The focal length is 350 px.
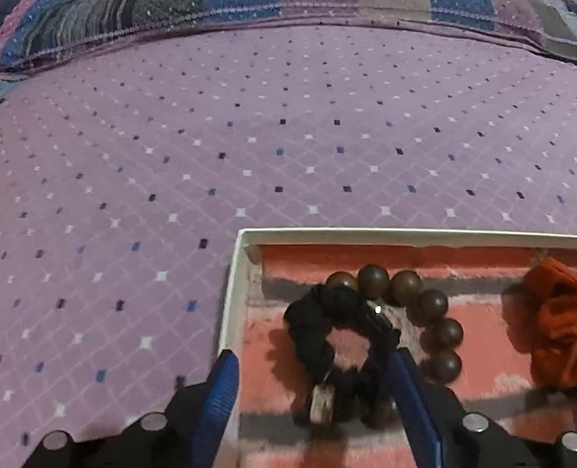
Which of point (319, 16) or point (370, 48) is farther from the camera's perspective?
point (319, 16)

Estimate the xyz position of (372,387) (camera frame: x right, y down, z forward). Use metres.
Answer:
(0.038, 0.070, 0.146)

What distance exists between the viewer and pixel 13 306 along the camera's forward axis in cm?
21.2

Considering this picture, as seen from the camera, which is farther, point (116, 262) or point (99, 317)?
point (116, 262)

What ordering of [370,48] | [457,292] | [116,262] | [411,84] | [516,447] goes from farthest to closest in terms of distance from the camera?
[370,48] > [411,84] > [116,262] > [457,292] > [516,447]

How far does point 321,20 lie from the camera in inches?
24.60

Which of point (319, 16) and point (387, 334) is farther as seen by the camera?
point (319, 16)

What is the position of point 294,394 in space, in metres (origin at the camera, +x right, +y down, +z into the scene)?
(0.002, 0.082, 0.167)

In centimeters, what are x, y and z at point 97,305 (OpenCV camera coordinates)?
(-13.2, 4.6, 21.2)

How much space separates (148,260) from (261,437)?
0.473 ft

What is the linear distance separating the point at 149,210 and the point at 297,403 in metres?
0.190

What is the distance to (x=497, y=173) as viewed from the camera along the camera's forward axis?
0.942 ft

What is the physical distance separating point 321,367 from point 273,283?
0.076 metres

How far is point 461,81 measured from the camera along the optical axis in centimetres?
44.6

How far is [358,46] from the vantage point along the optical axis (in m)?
0.532

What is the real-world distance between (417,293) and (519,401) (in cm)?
9.1

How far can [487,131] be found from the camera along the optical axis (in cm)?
33.9

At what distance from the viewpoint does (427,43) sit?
570mm

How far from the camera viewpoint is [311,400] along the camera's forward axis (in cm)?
14.3

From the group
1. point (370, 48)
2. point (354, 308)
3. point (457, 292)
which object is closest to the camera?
point (354, 308)

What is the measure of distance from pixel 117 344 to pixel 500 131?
0.424 meters

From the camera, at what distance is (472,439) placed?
62 mm

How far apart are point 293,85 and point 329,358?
361mm
